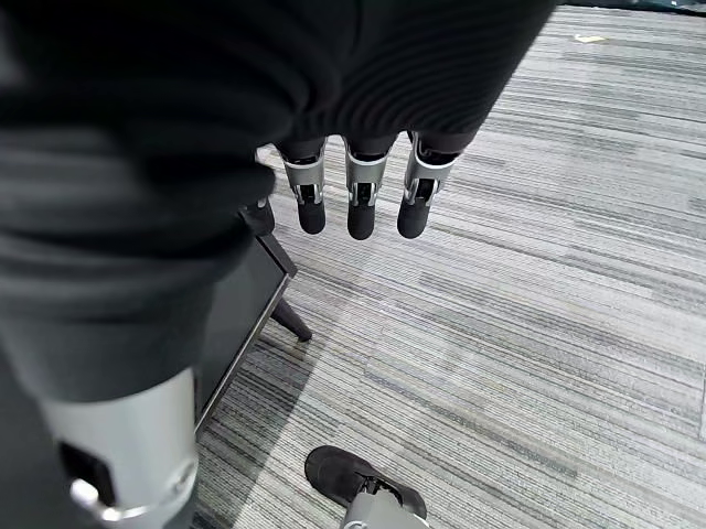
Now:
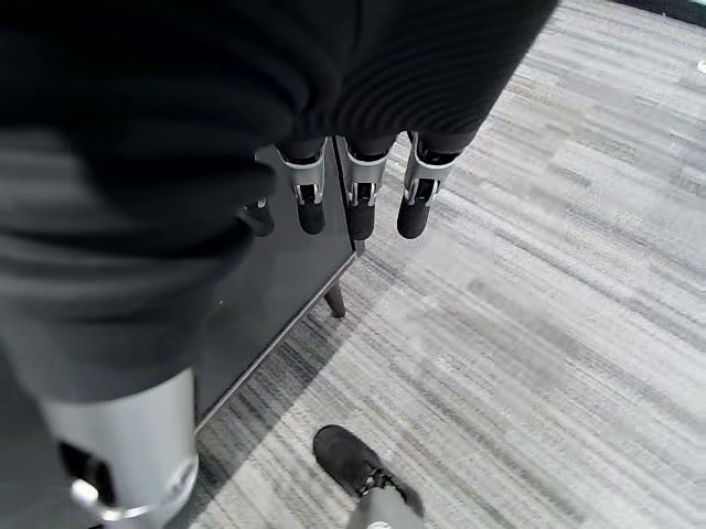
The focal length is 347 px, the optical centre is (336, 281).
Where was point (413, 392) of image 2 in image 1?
[390, 394]
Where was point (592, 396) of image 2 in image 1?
[554, 353]
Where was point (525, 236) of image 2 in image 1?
[458, 223]
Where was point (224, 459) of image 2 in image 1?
[221, 509]
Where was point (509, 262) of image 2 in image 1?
[449, 250]
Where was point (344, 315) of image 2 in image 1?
[311, 337]
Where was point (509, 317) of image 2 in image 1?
[461, 300]
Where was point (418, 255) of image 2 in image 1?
[368, 263]
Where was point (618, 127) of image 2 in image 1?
[517, 108]
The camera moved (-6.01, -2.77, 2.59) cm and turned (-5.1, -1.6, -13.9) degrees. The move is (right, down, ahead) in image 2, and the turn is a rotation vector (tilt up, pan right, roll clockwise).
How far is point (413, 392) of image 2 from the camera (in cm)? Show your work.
Same point in image 1: (390, 394)
Lens distortion: small
Without the rotation = (390, 394) rotated by (5.1, 1.6, 13.9) degrees = (374, 372)
Disparity in x = 374 - 413 = -39 px
Pixels from centre = 374 - 336 = 38 px
Depth = (focal length * move right - pixels from centre * move ahead) / disparity = (347 * (-6.01) - 38 * 2.59) / (-39) = (-2085.47 - 98.42) / (-39) = -2183.89 / (-39) = 56.0 cm
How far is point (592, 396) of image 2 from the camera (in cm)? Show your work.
Same point in image 1: (554, 353)
Lens distortion: small
Without the rotation = (554, 353) rotated by (5.1, 1.6, 13.9) degrees = (543, 373)
Disparity in x = 543 - 592 = -49 px
Pixels from centre = 543 - 336 = 207 px
Depth = (focal length * move right - pixels from centre * move ahead) / disparity = (347 * (-6.01) - 207 * 2.59) / (-49) = (-2085.47 - 536.13) / (-49) = -2621.6 / (-49) = 53.5 cm
